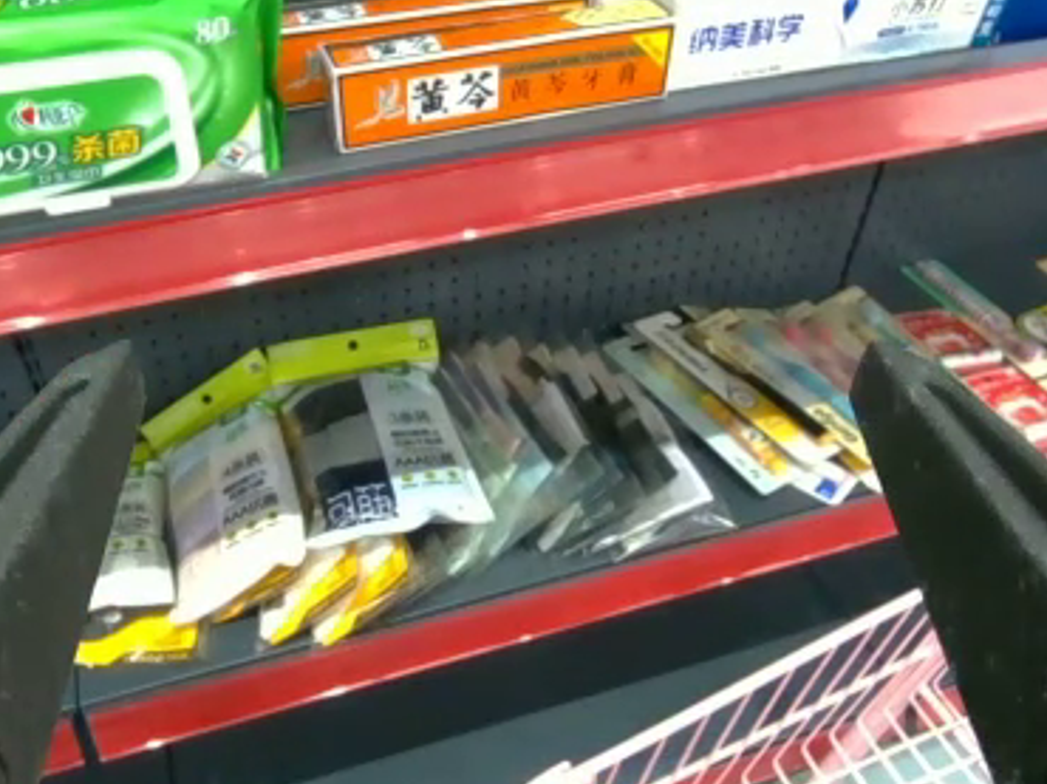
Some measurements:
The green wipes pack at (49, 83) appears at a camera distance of 37.5 centimetres.
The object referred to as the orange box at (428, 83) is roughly 17.6 centimetres long.
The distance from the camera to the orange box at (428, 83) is 46.0 centimetres.
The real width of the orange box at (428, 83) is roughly 4.8 centimetres.
